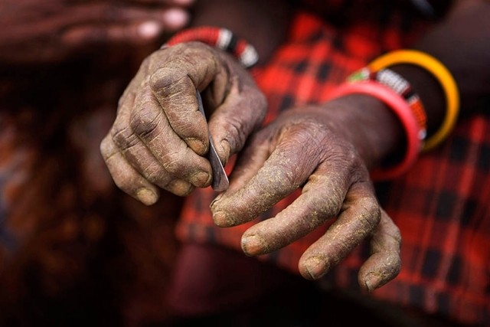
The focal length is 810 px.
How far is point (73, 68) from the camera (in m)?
0.806
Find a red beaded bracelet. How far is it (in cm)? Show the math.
Location: (401, 116)
Edges: (366, 81), (411, 165)
Apparent span = √((411 − 366)² + (165 − 81)²) = 95 px
True span ≈ 6.9 cm
Depth = focal length × true span ÷ apparent span = 810 × 6.9 ÷ 95 = 58.8 cm
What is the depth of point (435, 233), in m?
0.633
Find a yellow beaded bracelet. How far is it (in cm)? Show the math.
Location: (438, 76)
Edges: (402, 50), (454, 125)
Apparent span = √((454 − 402)² + (125 − 50)²) = 91 px
True span ≈ 6.9 cm
Depth = focal length × true span ÷ apparent span = 810 × 6.9 ÷ 91 = 61.4 cm
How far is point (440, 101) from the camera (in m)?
0.610
